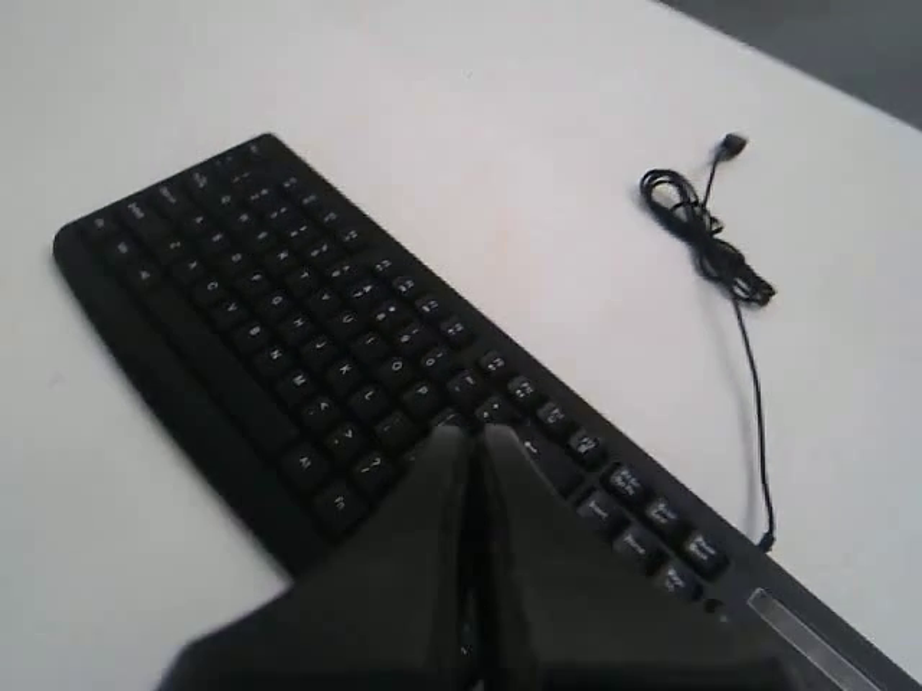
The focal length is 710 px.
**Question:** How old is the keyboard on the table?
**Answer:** I can't tell how old it is from a photo.

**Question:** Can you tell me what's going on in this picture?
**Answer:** A black keyboard with a bundled cable lies on a white surface, with a dark, blurry gripper reaching in from the bottom edge.

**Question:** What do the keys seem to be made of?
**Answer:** Black plastic

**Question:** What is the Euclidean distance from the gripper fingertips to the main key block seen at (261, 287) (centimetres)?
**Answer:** roughly 26.7 centimetres

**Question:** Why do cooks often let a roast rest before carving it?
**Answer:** Resting lets the juices settle back through the meat, so less runs out when it's cut.

